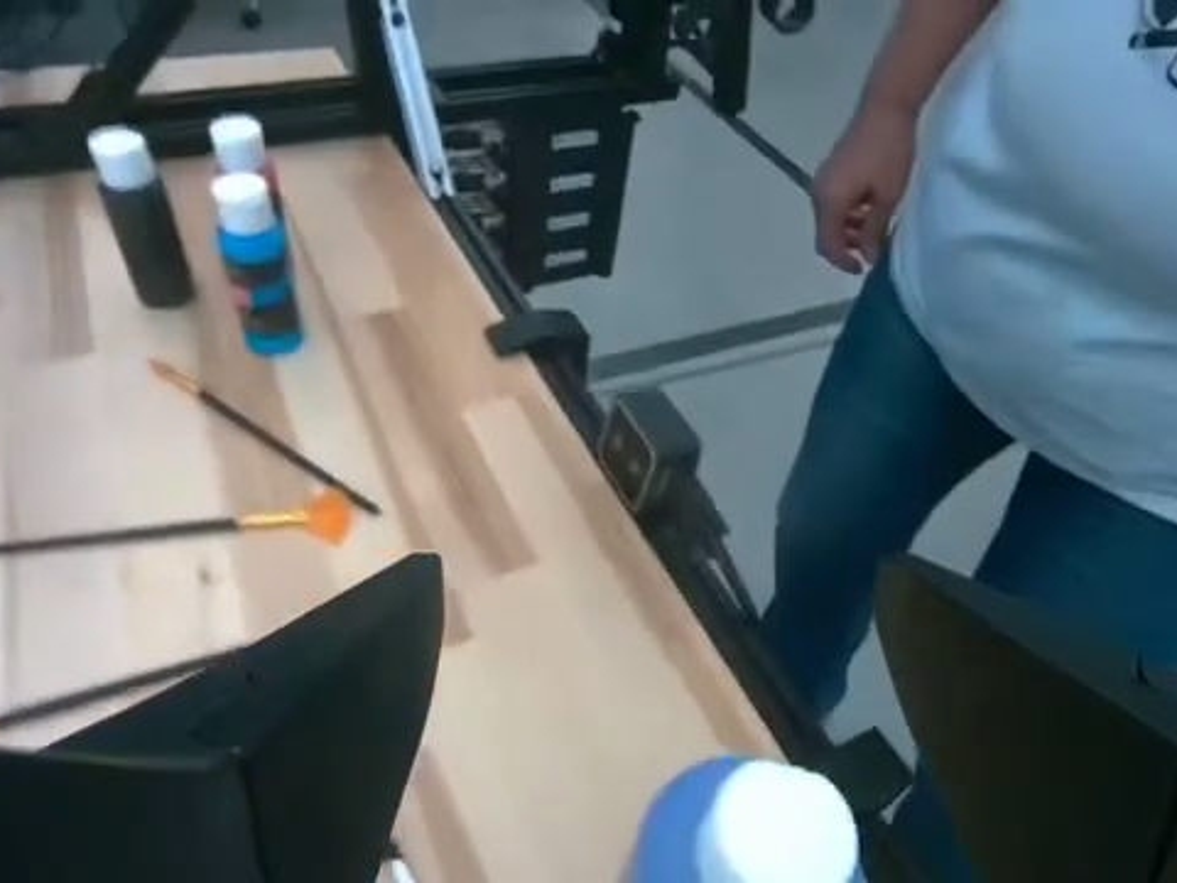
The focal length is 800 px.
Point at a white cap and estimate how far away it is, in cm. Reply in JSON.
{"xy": [776, 837], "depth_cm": 15.9}
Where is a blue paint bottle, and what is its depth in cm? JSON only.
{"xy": [251, 234], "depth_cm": 41.3}
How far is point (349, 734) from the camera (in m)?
0.073
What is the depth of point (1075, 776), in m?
0.070
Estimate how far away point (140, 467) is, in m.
0.397
